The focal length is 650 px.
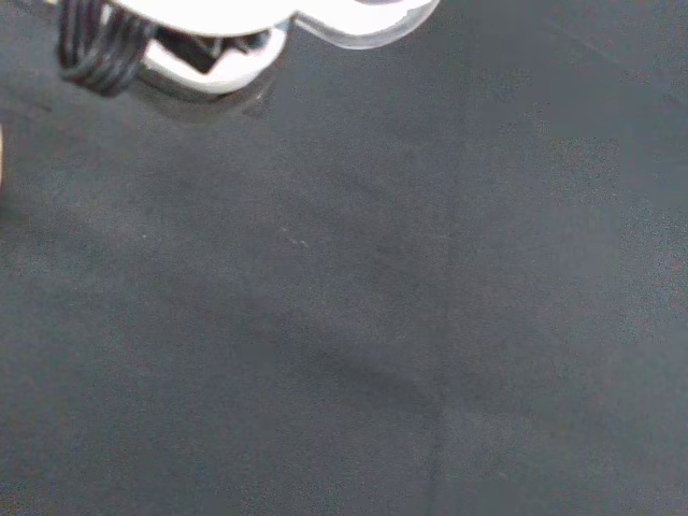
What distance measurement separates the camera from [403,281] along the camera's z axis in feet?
1.303

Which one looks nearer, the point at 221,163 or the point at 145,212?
the point at 145,212

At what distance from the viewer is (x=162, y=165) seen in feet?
1.186

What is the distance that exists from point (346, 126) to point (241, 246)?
0.131 m

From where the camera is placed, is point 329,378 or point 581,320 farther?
point 581,320

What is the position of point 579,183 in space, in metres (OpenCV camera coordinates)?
(0.186, -0.061, 0.529)

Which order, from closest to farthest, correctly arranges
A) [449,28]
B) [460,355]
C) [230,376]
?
1. [230,376]
2. [460,355]
3. [449,28]

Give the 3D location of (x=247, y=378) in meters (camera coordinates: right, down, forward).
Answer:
(-0.049, 0.059, 0.322)

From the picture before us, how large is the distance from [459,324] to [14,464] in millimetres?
247

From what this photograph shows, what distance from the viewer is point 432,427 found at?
1.167 ft

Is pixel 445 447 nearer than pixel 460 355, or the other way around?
pixel 445 447

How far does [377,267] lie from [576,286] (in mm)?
161

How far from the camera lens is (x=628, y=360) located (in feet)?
1.481

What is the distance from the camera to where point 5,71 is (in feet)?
1.138

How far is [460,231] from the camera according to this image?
441mm

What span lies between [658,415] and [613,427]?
0.149ft

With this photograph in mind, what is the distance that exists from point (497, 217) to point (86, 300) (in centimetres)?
28.0

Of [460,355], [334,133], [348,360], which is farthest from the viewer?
[334,133]

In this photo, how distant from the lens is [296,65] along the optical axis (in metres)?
0.449

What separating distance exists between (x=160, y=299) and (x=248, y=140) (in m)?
0.123

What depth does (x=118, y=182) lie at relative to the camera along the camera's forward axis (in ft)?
1.128

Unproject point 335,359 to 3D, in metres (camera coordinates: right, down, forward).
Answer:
(-0.006, 0.054, 0.349)

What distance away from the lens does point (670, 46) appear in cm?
73.6
